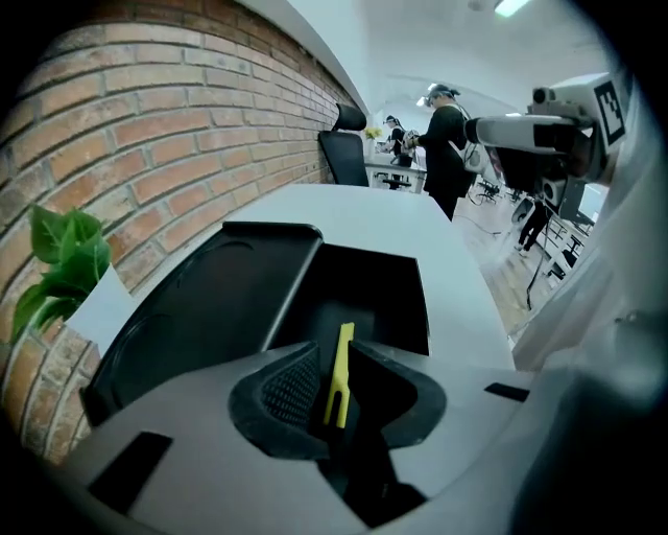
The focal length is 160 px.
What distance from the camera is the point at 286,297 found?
106 millimetres

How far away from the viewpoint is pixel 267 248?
0.147 meters

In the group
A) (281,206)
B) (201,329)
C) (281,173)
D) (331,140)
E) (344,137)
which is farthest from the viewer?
(344,137)

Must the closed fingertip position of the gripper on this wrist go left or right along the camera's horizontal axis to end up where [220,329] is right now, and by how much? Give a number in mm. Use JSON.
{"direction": "left", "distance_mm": 86}

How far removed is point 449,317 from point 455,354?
0.049m

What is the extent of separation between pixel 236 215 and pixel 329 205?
0.282 meters

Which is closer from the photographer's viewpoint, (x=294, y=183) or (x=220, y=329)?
(x=220, y=329)

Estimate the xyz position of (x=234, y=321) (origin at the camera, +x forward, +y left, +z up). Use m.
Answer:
(0.092, 0.070, -0.039)

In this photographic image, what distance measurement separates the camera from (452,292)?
196 mm

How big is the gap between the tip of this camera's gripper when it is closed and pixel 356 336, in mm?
71

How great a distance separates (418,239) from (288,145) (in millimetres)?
693

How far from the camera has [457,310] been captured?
172 millimetres

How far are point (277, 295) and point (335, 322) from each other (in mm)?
102

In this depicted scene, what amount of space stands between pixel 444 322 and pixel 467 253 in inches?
7.44

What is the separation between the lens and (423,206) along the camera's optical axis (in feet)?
1.469

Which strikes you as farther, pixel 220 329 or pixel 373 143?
pixel 373 143

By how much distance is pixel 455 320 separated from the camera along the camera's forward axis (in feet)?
0.534

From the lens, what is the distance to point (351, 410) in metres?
0.115

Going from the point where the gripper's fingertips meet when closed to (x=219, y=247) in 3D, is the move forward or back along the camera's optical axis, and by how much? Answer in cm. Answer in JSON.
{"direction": "forward", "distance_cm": 4.3}

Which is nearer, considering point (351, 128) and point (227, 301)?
point (227, 301)

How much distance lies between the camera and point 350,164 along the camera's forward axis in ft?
3.585

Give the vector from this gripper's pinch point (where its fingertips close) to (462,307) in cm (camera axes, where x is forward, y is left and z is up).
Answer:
(6.5, -16.1, -0.5)

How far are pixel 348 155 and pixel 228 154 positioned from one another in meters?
0.964

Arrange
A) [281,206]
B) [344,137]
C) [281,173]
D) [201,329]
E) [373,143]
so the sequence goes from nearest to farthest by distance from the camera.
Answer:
[201,329] → [281,206] → [281,173] → [344,137] → [373,143]

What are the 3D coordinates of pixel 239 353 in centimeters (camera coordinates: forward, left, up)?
(7.7, 5.8, -5.3)

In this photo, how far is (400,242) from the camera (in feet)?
0.950

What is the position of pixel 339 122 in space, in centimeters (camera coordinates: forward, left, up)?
(83.5, -1.5, 94.2)
